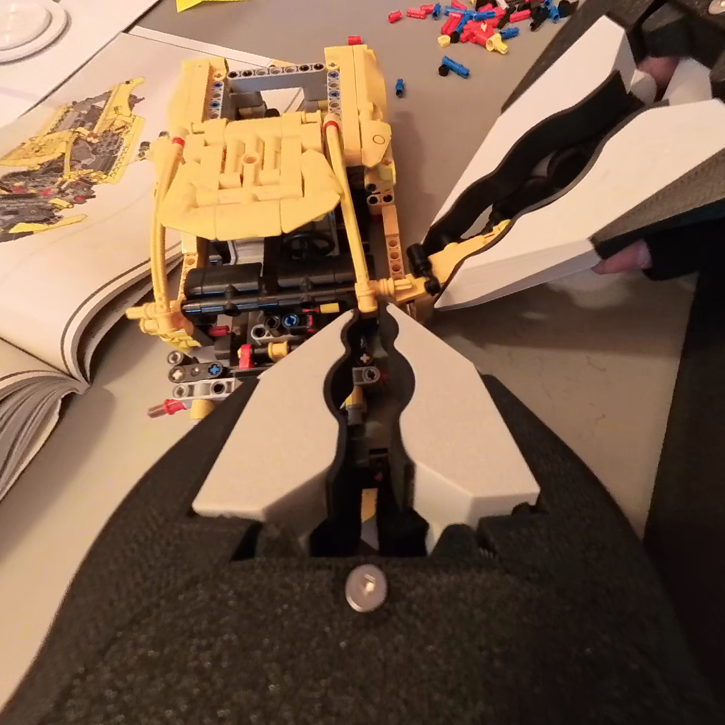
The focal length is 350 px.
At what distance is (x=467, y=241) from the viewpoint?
0.144m

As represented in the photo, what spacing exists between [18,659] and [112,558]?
0.525 feet

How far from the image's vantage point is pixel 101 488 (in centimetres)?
17.2

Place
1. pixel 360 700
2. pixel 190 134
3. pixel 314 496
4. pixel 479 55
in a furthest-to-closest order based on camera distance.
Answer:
pixel 479 55
pixel 190 134
pixel 314 496
pixel 360 700

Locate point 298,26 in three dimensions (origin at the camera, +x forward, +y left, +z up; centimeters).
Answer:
(27.3, 5.2, 27.5)

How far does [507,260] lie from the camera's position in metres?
0.121

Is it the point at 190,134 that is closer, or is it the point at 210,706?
the point at 210,706

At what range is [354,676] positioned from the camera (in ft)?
0.145

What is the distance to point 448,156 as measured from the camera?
0.215 meters

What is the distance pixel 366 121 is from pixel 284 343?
4.61 inches

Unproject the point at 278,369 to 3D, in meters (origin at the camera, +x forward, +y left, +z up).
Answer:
(0.099, 0.023, -0.001)

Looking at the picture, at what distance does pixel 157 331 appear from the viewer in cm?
14.3

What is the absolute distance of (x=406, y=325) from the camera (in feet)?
0.384

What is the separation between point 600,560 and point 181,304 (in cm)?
15.3

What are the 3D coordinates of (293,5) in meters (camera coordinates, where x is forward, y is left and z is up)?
(0.283, 0.058, 0.304)

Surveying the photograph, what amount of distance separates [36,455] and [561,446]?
0.746 feet

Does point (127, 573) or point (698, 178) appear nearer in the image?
point (127, 573)

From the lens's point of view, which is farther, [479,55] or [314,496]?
[479,55]

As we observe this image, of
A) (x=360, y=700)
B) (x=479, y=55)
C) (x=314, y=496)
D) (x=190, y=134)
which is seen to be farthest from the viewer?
(x=479, y=55)

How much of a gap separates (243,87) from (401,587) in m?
0.246

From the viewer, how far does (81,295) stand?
6.85 inches

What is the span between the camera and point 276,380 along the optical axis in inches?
3.74

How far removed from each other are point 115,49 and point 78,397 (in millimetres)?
299
